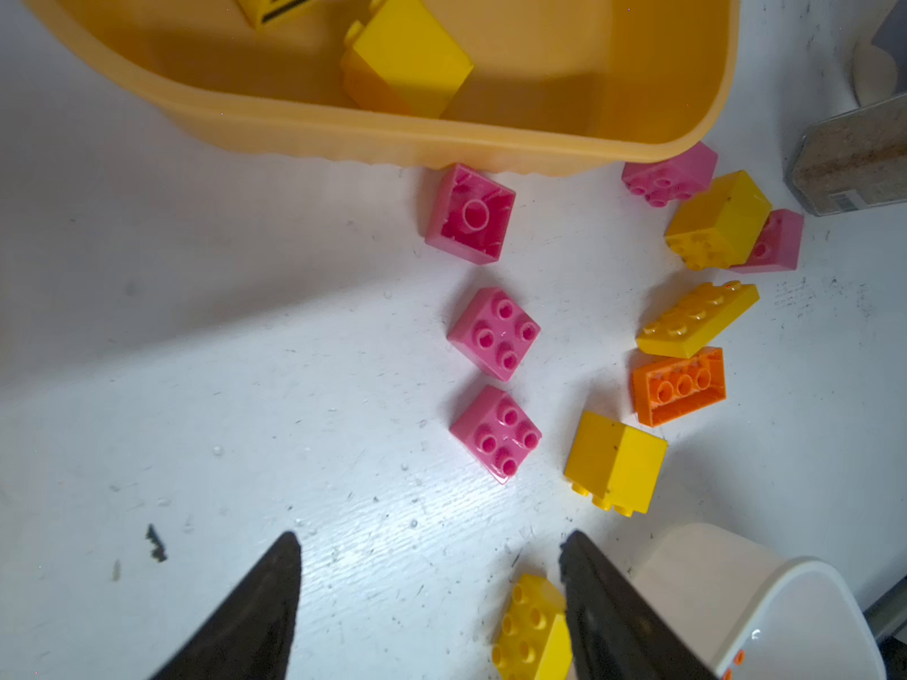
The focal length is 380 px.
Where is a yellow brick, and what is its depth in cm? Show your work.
Position in the image: (617, 457)
Opposite edges: (600, 507), (627, 426)
Size in the image = √((627 − 600)² + (507 − 426)²) = 85 px
Real size ≈ 4.2 cm
Distance from the camera = focal length × real size ÷ size in the image = 380 × 4.2 ÷ 85 = 18.8 cm
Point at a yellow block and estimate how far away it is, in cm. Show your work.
Position in the image: (685, 329)
Opposite edges: (651, 353), (745, 284)
Size in the image = √((745 − 651)² + (353 − 284)²) = 117 px
Real size ≈ 6.5 cm
Distance from the camera = focal length × real size ÷ size in the image = 380 × 6.5 ÷ 117 = 21.1 cm
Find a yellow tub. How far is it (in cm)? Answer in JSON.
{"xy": [602, 81], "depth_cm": 20.9}
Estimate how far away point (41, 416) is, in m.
0.144
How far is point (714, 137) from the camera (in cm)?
24.8
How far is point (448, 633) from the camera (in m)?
0.206
